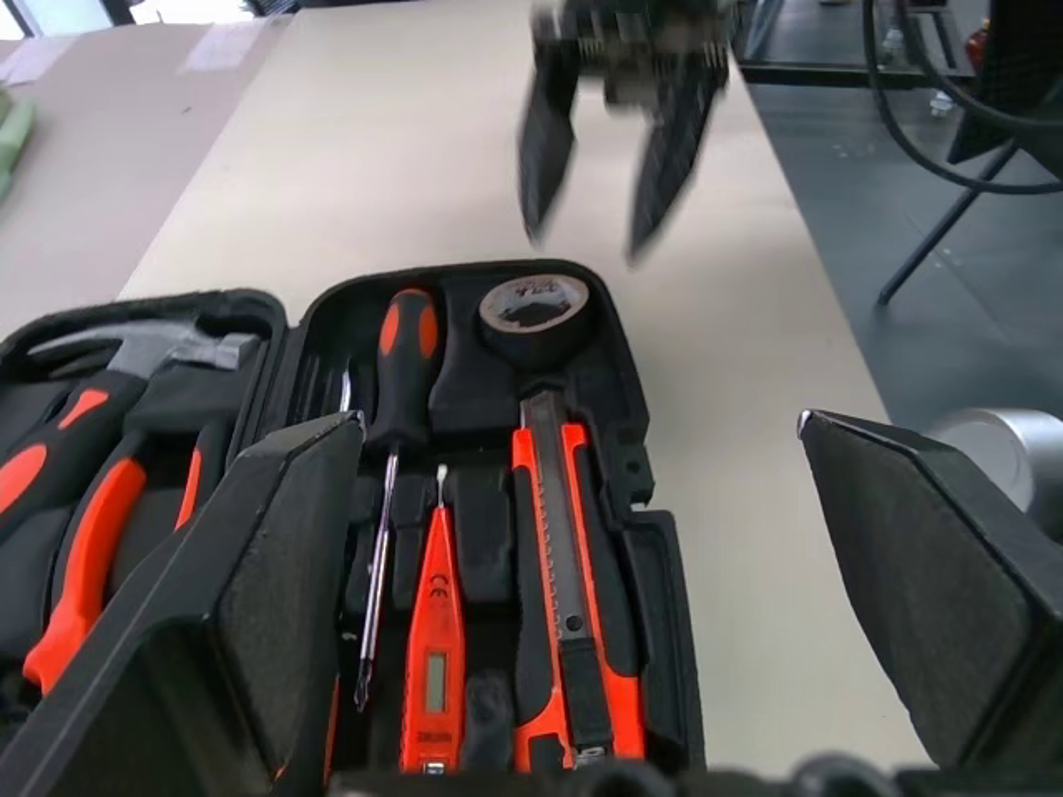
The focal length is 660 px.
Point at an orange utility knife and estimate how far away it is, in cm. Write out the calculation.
Position in the image: (434, 713)
Edges: (412, 618), (462, 621)
Span in pixels = sqrt((462 - 412)^2 + (621 - 618)^2) = 50 px
True span: about 1.5 cm
Distance from the camera = focal length * true span / span in pixels = 660 * 1.5 / 50 = 19.8 cm
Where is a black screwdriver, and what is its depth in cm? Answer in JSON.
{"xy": [407, 349], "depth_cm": 27.8}
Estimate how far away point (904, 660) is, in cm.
7.7
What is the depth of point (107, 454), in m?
0.26
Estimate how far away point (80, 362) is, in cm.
30.7
